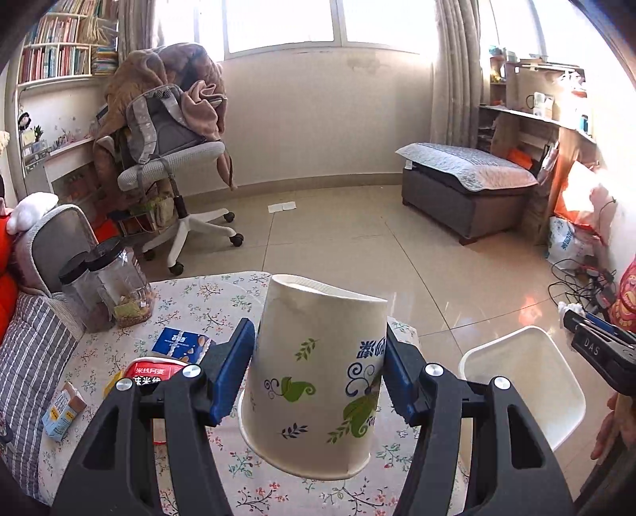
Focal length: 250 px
How much distance separates the camera from the spot at (239, 366) (inches)? Just the number. 3
What's the spatial distance between the spot at (115, 247) and the spot at (468, 391) (inches)? Just the number. 19
Next: the spot at (482, 195) or the spot at (115, 247), which is closer to the camera? spot at (115, 247)
What depth would a depth sensor at the camera report for the spot at (369, 148) (inches)? Just the number. 62
Check which of the spot at (468, 391) and the spot at (138, 219) is farther from the camera. spot at (138, 219)
please estimate depth for the spot at (483, 364)
Use inches. Just the number. 12
Measure the spot at (483, 364) to the spot at (369, 148), straight line. Use inches. Just the number. 63
